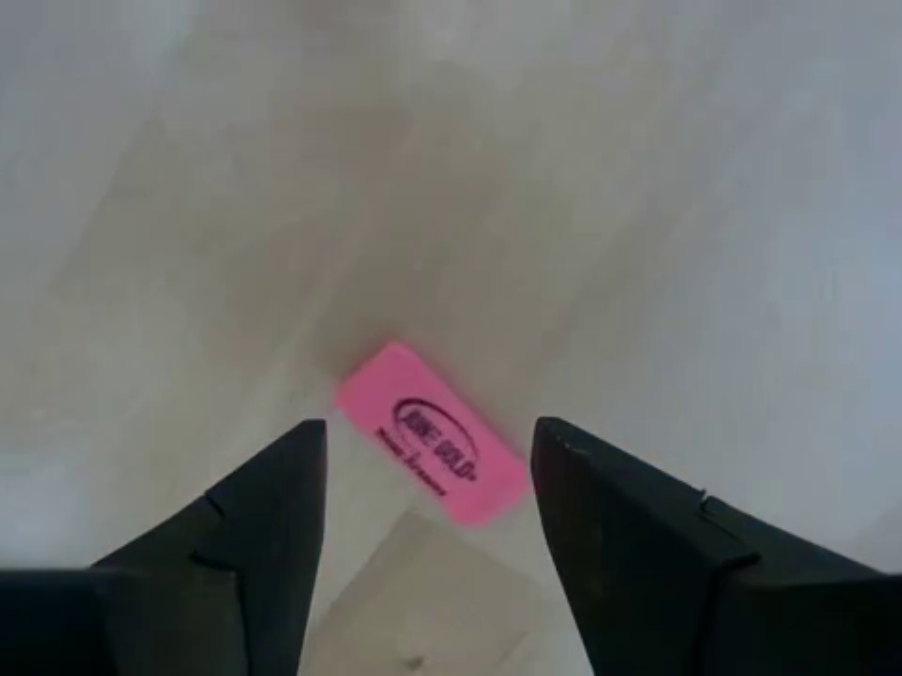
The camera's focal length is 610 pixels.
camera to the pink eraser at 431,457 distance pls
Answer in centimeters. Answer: I'd estimate 13.4 cm.
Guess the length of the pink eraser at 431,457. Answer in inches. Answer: About 1.8 in.
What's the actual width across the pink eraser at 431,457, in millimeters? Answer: I'd estimate 19 mm.
